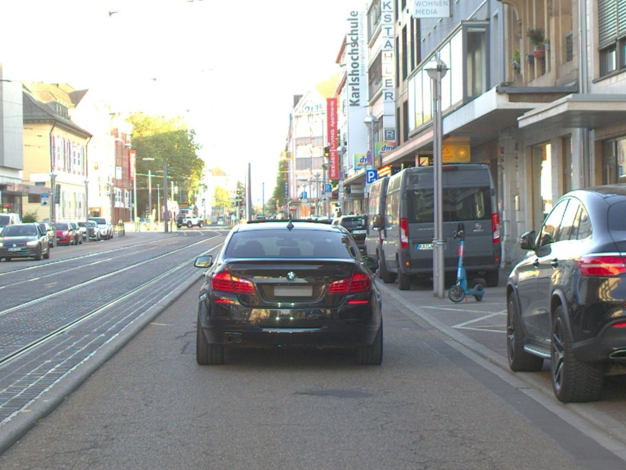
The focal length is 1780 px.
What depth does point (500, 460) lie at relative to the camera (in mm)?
11386

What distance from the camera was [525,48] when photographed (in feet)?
156

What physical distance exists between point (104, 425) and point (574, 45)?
27.9 m

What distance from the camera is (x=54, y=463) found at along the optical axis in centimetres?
1120

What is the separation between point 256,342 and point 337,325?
783mm

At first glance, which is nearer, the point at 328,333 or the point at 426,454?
the point at 426,454

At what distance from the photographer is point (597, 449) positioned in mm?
11899

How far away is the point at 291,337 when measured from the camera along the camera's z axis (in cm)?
1683

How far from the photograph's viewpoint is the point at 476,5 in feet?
195

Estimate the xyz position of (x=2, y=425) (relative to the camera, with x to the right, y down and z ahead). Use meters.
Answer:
(-2.19, 1.33, 12.51)

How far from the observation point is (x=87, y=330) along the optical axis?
75.5 feet

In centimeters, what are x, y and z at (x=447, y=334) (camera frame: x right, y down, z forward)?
(185, 136, 2446)

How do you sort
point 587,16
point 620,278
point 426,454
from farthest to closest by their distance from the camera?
point 587,16 → point 620,278 → point 426,454

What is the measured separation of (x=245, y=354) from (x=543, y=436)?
5.44 metres

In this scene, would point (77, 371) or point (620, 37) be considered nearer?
point (77, 371)

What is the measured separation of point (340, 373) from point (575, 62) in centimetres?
2309

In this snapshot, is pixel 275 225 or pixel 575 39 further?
pixel 575 39

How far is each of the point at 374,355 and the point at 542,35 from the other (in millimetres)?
28802

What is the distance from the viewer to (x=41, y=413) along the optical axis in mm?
13422

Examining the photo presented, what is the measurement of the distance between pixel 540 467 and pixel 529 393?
4.74 meters

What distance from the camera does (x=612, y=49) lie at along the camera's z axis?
35600 millimetres

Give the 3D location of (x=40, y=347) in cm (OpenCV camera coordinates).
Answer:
(-307, 126, 2003)

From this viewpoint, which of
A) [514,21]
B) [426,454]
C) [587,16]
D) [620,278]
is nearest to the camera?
[426,454]
